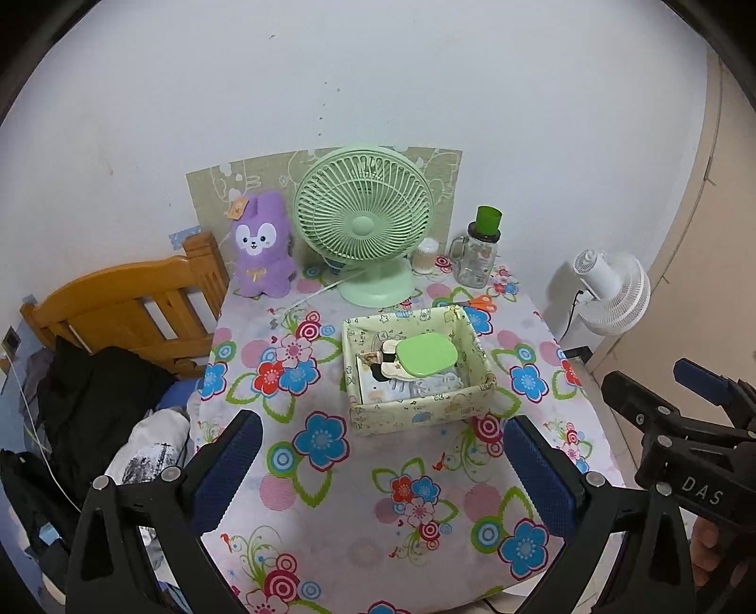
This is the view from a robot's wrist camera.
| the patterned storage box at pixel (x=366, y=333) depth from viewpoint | 45.6 centimeters. |
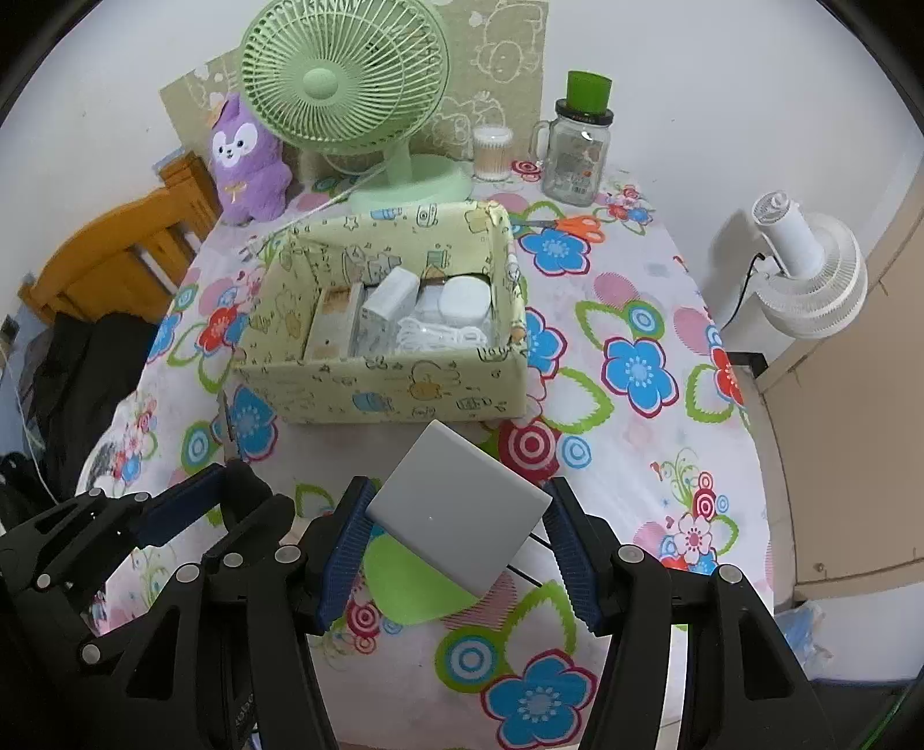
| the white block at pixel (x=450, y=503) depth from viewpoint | 10.1 centimeters. |
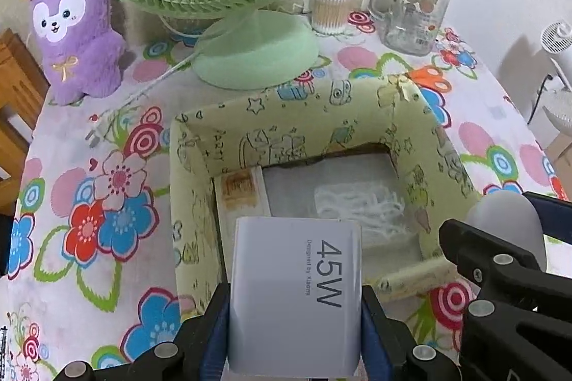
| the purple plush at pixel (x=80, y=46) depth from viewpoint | 28.8 centimeters. |
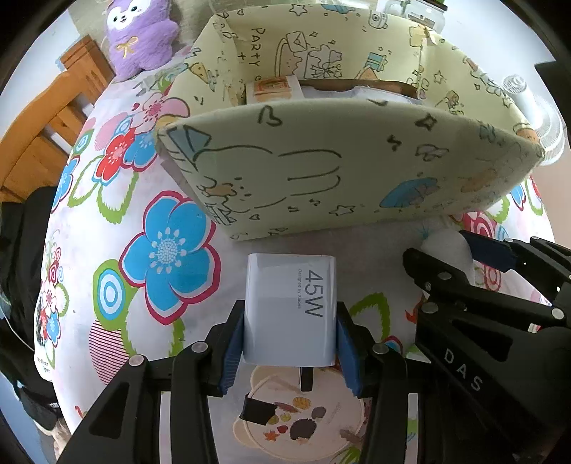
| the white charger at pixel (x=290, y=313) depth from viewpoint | 9.9 centimeters. |
